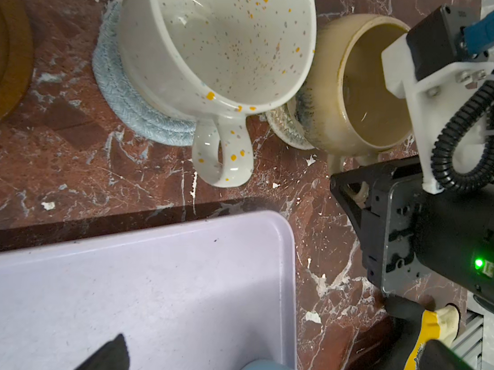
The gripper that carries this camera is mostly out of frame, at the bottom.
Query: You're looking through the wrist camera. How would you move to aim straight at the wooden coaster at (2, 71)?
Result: Left 5.6 inches, up 2.6 inches.
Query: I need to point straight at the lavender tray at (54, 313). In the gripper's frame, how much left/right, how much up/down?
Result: Left 5.3 inches, down 2.4 inches.
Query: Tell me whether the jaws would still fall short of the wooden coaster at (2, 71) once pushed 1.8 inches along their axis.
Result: Yes.
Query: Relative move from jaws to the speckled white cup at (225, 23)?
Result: Left 1.3 inches, up 3.4 inches, forward 7.4 inches.
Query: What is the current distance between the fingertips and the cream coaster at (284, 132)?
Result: Roughly 8.3 inches.
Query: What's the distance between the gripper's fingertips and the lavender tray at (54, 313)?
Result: Roughly 6.5 inches.
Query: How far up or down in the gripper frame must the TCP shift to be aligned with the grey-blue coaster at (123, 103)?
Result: Up 1.7 inches.
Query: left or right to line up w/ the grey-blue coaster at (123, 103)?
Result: Left.
